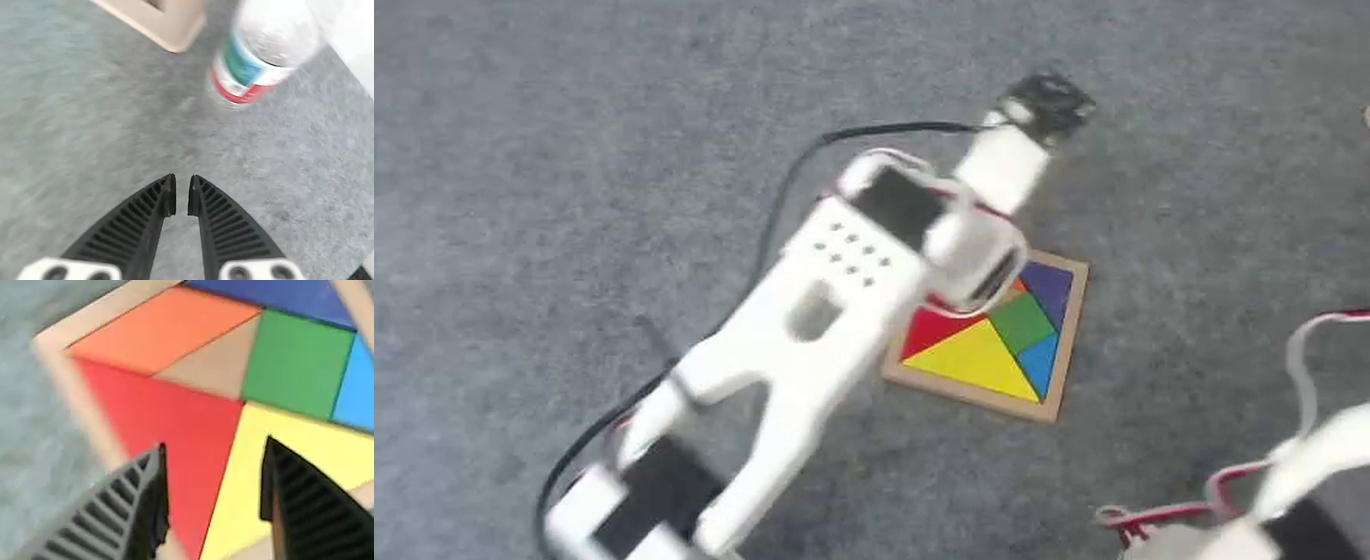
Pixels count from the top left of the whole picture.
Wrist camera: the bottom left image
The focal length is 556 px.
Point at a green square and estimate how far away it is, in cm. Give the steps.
Location: (298, 364)
Opposite edges: (249, 352), (342, 377)
Size in pixels = sqrt((342 - 249)^2 + (377 - 352)^2) = 96 px
Physical size ≈ 3.7 cm
Depth = focal length * physical size / size in pixels = 556 * 3.7 / 96 = 21.4 cm
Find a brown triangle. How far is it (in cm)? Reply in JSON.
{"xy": [215, 366], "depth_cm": 21.4}
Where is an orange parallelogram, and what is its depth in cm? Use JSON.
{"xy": [166, 327], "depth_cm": 21.4}
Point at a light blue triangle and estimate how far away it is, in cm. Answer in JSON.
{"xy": [372, 402], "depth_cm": 21.3}
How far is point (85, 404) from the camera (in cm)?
21.6
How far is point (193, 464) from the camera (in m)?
0.215
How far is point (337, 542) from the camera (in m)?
0.096
